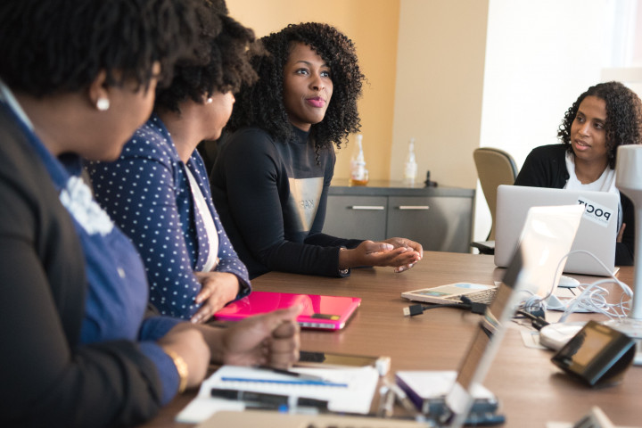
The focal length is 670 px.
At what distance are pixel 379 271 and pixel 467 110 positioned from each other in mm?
2473

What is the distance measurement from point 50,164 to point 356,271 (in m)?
1.25

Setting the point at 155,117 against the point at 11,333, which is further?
the point at 155,117

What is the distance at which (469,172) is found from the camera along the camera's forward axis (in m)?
4.27

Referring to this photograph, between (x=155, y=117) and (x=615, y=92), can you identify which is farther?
(x=615, y=92)

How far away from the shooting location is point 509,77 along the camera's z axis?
4.17 metres

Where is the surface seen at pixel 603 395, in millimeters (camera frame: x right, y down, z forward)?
(436, 280, 1034)

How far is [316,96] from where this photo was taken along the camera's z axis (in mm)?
2285

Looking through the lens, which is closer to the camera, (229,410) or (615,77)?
(229,410)

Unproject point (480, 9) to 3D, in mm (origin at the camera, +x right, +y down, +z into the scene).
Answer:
(972, -1249, 4086)

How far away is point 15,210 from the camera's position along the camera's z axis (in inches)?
28.0

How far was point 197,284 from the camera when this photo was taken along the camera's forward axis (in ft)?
4.45

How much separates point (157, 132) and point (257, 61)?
874 mm

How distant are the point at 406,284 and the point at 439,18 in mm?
2899

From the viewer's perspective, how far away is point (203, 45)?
136 centimetres

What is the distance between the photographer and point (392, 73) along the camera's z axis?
15.1ft

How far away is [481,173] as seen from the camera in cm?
383

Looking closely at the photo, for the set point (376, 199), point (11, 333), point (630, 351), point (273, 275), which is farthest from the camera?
point (376, 199)

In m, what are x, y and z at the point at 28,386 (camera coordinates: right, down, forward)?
(-0.31, 0.18, 0.71)

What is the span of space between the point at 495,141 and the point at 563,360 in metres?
3.25

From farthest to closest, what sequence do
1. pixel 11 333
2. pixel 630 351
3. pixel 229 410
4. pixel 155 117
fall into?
1. pixel 155 117
2. pixel 630 351
3. pixel 229 410
4. pixel 11 333

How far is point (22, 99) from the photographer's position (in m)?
0.84

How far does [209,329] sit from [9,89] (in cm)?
48
